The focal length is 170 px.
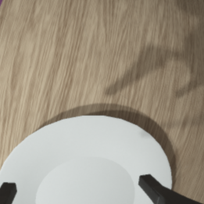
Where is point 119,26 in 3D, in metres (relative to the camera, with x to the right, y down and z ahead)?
(0.029, -0.107, 0.221)

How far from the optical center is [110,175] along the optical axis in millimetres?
213

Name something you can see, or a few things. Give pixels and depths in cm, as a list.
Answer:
- plate (83, 189): 20.4 cm

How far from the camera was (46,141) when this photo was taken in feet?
0.59

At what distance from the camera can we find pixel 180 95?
0.800 feet

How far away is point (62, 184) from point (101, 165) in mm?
58

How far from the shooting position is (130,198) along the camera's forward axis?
0.22 meters

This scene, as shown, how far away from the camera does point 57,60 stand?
0.20 meters

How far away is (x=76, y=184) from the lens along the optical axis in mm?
201

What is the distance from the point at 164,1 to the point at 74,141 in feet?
0.89

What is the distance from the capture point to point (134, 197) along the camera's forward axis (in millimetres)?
223

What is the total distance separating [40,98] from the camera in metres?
0.20

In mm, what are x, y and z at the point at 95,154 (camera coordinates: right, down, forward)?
(-8, 67, 206)
